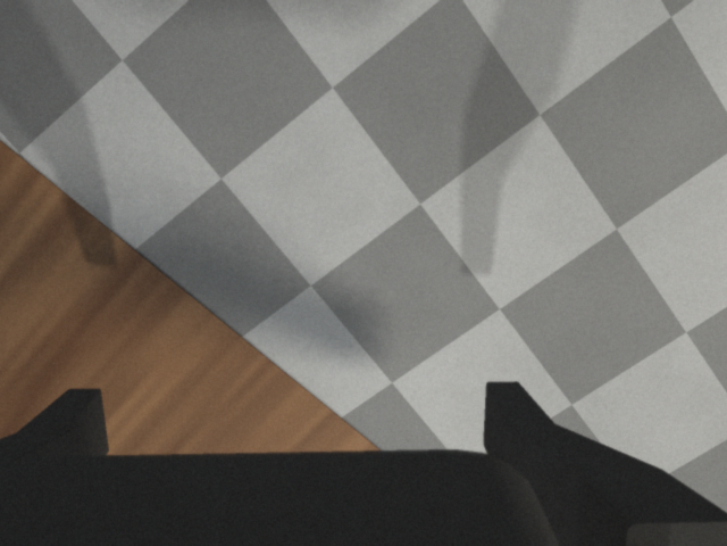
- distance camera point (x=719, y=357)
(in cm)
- 14.4cm.
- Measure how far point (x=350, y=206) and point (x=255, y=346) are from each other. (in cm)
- 3.9cm.
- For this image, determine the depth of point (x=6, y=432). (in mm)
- 150mm.
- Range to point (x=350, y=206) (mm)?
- 134mm.
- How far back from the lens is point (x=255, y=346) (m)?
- 0.143m.
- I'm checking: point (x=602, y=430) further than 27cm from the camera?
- No.
